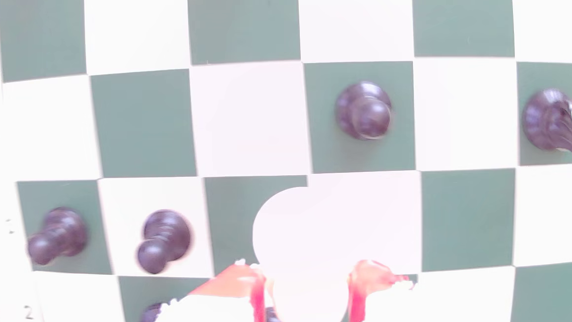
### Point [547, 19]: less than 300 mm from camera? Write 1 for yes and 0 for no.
1

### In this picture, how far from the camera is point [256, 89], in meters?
Estimated at 0.20 m.

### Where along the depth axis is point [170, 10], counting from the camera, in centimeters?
I'd estimate 19 cm.

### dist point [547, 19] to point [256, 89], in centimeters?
That's roughly 11 cm.

